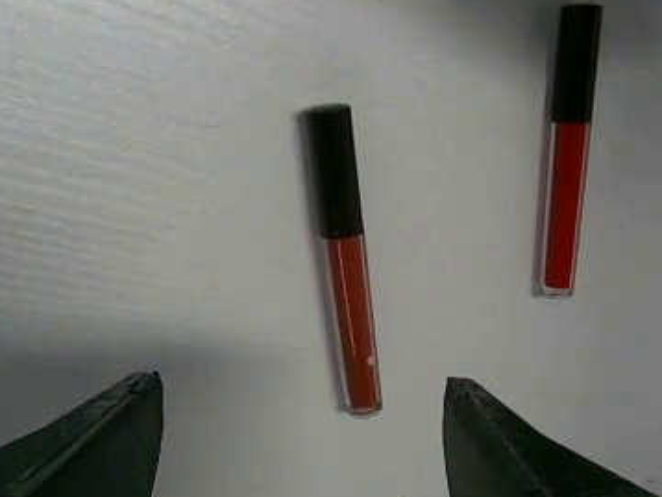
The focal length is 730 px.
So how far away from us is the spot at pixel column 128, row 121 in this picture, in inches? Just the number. 7.6
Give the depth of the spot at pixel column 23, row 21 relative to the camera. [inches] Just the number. 6.9
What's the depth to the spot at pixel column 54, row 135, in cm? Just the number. 18.4
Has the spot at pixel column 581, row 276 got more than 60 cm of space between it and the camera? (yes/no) No.
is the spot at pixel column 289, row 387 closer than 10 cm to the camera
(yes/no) No.
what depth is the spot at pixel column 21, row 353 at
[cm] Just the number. 19.3
